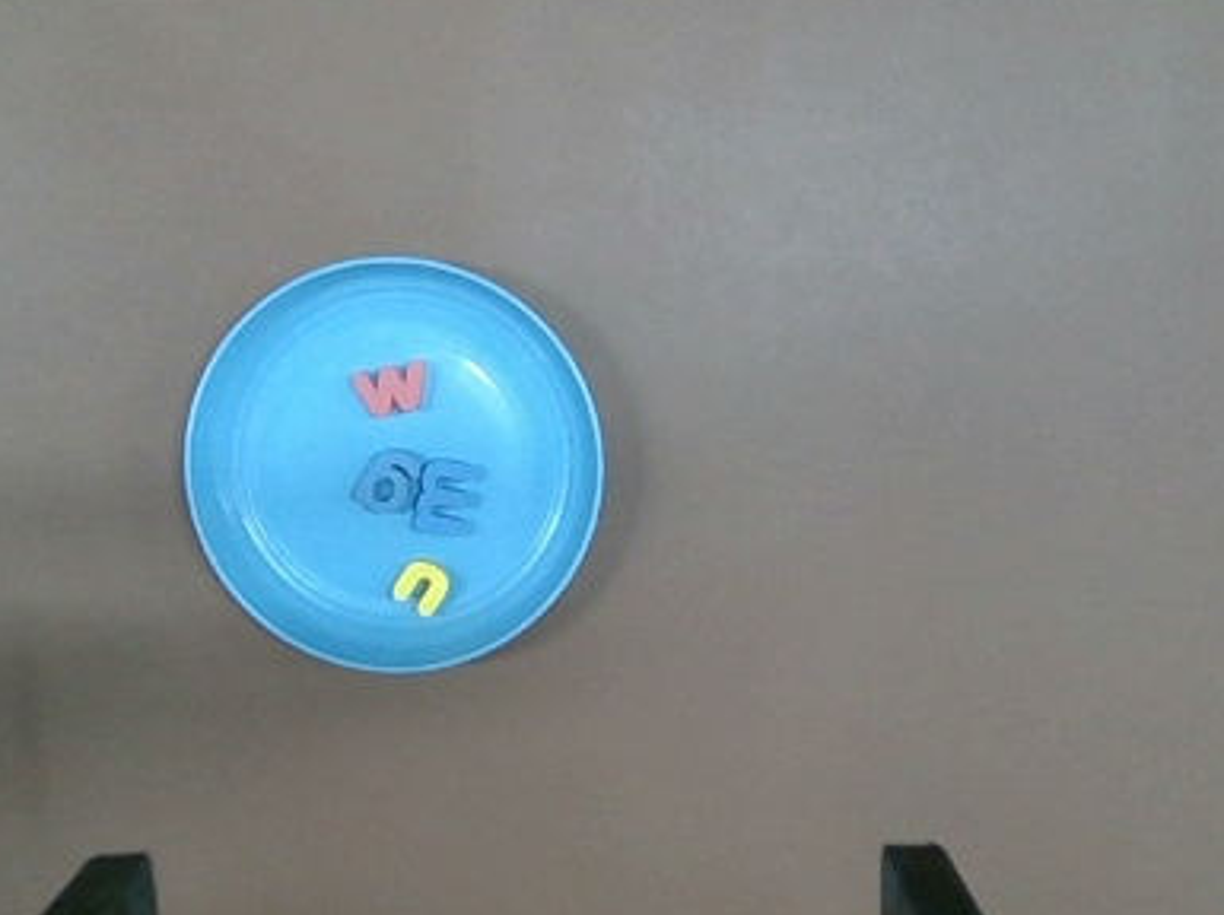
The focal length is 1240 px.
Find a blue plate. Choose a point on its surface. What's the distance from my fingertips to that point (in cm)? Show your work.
Where the fingertips would meet: pixel (523, 866), depth ~ 16.4 cm
Blue plate: pixel (395, 446), depth ~ 60.1 cm
Forward = object depth - fingertip depth = 60.1 - 16.4 = 43.7 cm
Right of the fingertips ~ -9.1 cm
Down from the fingertips ~ -4.6 cm
Straight-line distance = sqrt(forward**2 + right**2 + down**2) = sqrt(43.7**2 + (-9.1)**2 + (-4.6)**2) = 44.9 cm
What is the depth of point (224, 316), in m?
0.60
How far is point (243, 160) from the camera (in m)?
0.59
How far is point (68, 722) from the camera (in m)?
0.61
